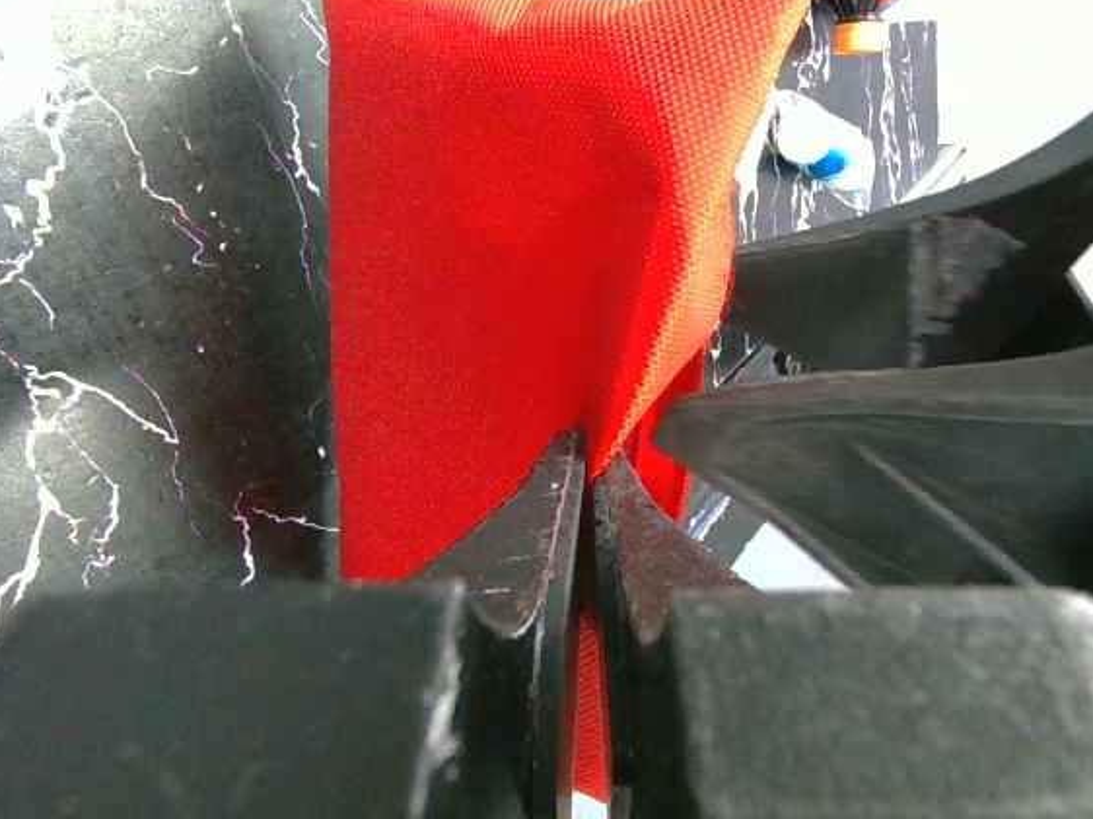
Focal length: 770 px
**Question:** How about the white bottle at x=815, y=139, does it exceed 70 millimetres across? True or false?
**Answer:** false

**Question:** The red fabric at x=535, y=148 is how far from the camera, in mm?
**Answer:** 132 millimetres.

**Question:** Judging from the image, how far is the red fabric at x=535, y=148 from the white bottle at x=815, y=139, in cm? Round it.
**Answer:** They're about 35 centimetres apart.

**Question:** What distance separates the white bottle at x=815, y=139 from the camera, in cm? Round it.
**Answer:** It's 44 centimetres away.

